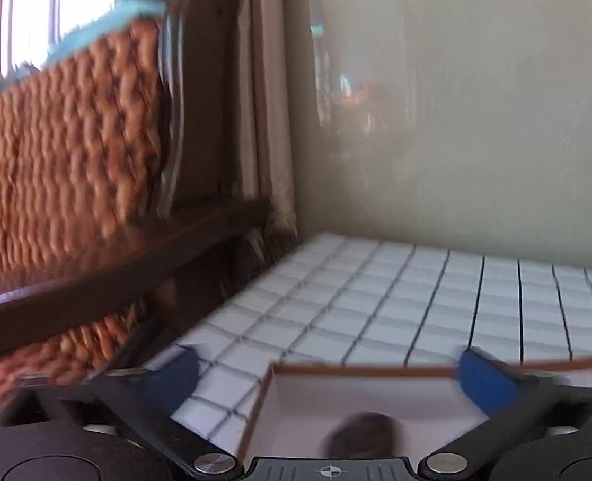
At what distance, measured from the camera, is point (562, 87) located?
0.40 metres

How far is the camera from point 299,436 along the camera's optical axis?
0.22m

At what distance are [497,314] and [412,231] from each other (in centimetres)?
22.9

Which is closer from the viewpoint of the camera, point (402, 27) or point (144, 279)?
point (144, 279)

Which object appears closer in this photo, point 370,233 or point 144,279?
point 144,279

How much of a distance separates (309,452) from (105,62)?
1.890 feet

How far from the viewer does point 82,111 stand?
1.750 feet

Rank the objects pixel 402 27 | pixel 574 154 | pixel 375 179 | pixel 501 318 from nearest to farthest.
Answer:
pixel 501 318, pixel 574 154, pixel 402 27, pixel 375 179

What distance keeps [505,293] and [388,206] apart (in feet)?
0.76

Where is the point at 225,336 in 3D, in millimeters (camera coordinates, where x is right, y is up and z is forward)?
(-64, -85, 345)

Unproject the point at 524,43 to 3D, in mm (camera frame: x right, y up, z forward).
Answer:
(286, 258, 402)

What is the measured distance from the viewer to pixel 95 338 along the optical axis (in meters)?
0.54

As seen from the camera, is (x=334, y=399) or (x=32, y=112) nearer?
(x=334, y=399)

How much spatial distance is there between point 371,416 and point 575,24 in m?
0.51

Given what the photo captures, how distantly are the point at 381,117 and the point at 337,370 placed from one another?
0.40 meters

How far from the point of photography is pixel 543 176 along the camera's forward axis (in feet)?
1.45

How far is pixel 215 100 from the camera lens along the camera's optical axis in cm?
51.6

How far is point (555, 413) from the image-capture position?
7.1 cm

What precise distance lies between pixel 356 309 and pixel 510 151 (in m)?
0.30

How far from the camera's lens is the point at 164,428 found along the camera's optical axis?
7.1cm

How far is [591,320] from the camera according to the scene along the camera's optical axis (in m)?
0.31

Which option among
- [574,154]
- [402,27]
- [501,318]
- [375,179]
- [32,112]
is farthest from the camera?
[32,112]

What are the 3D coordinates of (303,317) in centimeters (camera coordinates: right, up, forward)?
(0.7, -7.2, 37.2)
